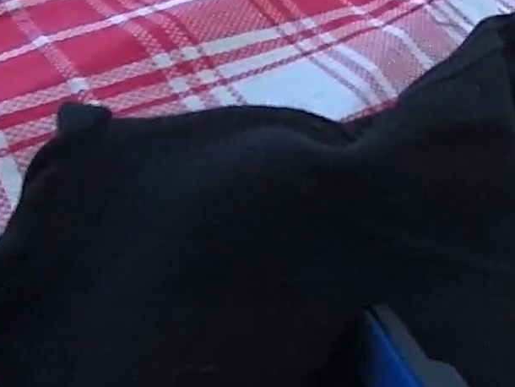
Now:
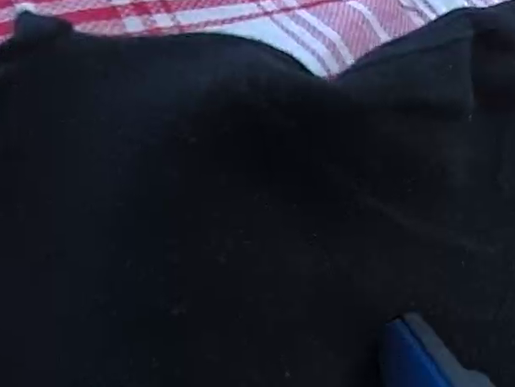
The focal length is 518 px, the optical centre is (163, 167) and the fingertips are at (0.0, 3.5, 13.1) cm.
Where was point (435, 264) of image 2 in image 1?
[465, 287]
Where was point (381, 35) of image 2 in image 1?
[419, 57]
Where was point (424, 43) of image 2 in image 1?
[456, 65]
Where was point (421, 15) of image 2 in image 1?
[457, 29]
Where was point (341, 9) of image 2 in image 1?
[378, 37]
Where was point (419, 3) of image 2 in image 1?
[454, 17]
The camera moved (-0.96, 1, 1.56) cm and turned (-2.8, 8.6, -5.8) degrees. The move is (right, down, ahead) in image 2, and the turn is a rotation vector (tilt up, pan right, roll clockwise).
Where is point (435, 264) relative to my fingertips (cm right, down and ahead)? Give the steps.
Match in image 1: (465, 287)
Lens distortion: too large to triangulate
Depth by eye ≈ 11.7 cm
Right of the camera ≈ 6.9 cm
Down from the camera ≈ 2.5 cm
Offset = (right, down, depth) - fingertips = (6.9, 2.5, 11.7) - (0.0, 3.5, 13.1) = (6.9, -1.0, -1.4) cm
Between the fingers? no
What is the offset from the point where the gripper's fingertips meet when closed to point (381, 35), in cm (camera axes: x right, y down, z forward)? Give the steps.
Match in image 1: (419, 57)
Lens distortion: too large to triangulate
Depth by eye ≈ 23.5 cm
Right of the camera ≈ 10.8 cm
Down from the camera ≈ -6.6 cm
Offset = (right, down, depth) - fingertips = (10.8, -6.6, 23.5) - (0.0, 3.5, 13.1) = (10.8, -10.1, 10.4) cm
Between the fingers? no
